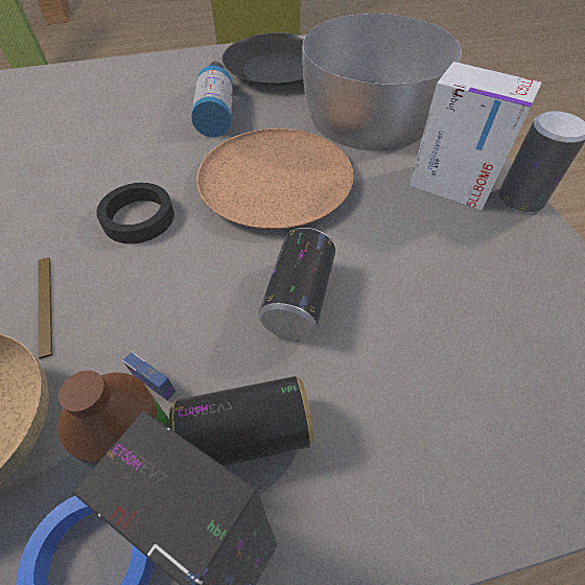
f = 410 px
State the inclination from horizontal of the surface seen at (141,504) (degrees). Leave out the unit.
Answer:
0
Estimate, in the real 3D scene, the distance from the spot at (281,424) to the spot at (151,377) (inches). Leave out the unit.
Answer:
5.7
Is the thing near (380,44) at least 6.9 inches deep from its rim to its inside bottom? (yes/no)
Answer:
No.
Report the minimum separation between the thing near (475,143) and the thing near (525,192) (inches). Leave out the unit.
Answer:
0.4
